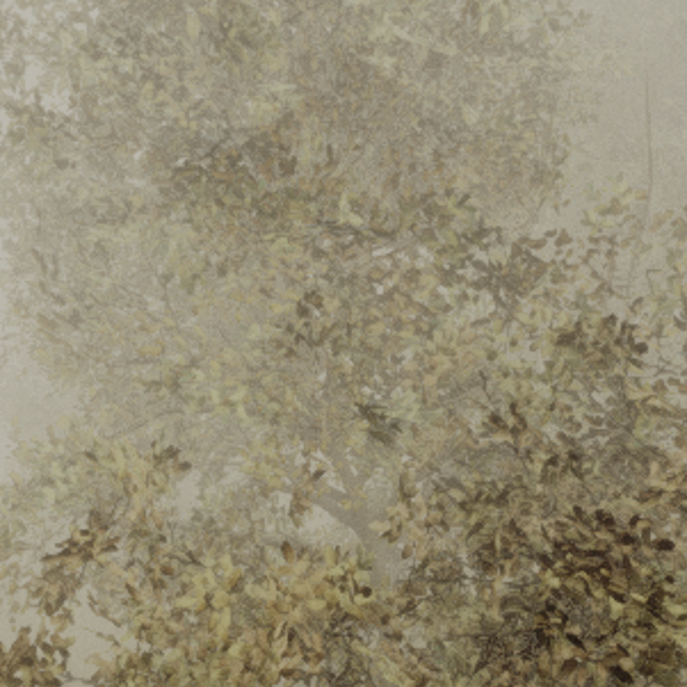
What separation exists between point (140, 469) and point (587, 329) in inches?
127

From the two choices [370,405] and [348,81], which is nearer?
[370,405]

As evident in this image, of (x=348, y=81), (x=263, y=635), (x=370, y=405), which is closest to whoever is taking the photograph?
(x=263, y=635)

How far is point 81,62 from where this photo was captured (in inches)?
226

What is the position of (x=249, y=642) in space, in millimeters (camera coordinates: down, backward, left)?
(1785, -4415, 597)

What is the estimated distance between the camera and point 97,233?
22.3 feet

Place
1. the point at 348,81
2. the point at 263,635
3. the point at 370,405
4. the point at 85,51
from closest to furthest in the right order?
1. the point at 263,635
2. the point at 370,405
3. the point at 85,51
4. the point at 348,81

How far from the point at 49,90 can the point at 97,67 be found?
1.01 metres

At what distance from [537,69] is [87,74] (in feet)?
17.0

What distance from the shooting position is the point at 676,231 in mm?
7181

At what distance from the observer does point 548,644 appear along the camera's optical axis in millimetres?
4259

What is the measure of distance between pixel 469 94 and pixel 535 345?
12.0 ft

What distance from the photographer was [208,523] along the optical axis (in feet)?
25.8

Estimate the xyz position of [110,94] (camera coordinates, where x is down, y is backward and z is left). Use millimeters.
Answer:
(-2409, -6719, 2272)

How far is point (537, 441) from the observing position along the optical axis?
23.8 ft

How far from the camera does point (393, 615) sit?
5.30 meters

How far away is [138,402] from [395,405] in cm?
446

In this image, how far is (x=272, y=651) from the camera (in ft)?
13.5

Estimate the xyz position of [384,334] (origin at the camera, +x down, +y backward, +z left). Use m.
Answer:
(-0.12, -7.88, -0.37)

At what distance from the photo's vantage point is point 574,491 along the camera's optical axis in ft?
22.9

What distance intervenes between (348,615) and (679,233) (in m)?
4.71

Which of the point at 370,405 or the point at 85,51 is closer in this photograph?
the point at 370,405
